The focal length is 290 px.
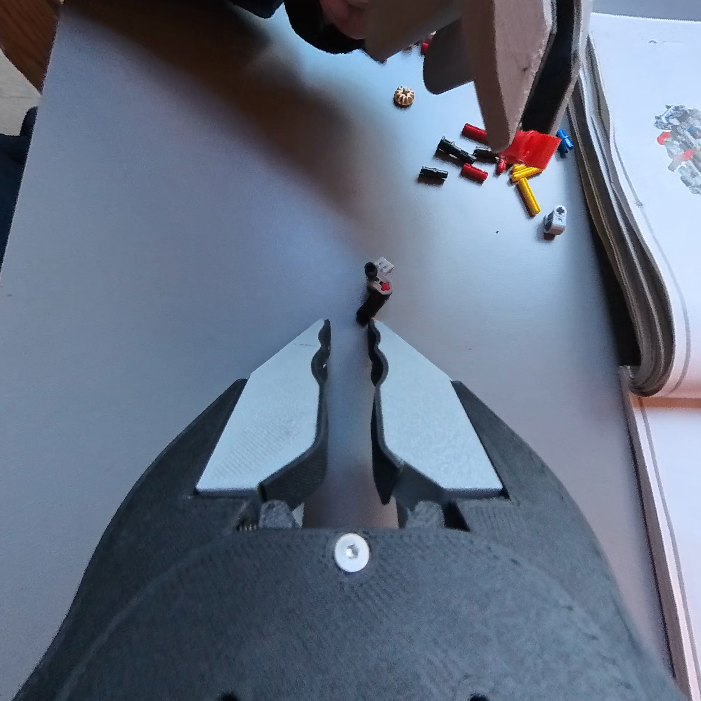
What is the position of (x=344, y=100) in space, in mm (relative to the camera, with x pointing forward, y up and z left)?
(184, 156, 4)

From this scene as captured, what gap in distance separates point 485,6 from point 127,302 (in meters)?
0.179

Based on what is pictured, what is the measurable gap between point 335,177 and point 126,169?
0.118m

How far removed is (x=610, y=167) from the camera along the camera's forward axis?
0.167m

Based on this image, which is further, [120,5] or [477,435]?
[120,5]

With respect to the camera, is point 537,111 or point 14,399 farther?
point 14,399

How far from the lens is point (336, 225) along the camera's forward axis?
0.167 metres

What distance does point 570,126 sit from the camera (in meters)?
0.191

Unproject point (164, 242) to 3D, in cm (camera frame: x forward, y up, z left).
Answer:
(15.9, 5.8, 10.1)

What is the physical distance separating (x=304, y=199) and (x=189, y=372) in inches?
4.48

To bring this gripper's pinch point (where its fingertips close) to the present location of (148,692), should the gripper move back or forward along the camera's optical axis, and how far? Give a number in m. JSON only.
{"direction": "back", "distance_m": 0.116}

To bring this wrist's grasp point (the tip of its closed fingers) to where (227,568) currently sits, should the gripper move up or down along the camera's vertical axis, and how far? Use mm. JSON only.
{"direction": "down", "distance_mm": 49}

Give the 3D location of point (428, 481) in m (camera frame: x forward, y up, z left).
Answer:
(0.065, -0.029, -0.017)

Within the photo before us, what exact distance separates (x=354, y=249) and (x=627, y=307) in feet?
0.489

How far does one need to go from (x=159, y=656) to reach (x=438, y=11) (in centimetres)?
16.2

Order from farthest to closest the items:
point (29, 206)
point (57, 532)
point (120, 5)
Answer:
point (120, 5), point (29, 206), point (57, 532)

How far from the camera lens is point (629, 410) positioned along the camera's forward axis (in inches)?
6.05

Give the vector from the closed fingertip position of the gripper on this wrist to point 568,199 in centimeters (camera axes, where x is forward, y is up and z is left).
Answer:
(2.7, 7.8, -13.3)

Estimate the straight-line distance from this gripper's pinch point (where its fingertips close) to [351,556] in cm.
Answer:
11.2

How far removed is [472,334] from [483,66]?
109 mm

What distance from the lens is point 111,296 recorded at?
152mm

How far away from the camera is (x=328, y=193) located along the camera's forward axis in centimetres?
17.1

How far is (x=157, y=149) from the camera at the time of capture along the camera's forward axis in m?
0.170

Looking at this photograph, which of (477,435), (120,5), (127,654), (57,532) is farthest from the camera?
(120,5)

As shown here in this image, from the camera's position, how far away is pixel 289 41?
0.191m

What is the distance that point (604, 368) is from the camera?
0.524 ft
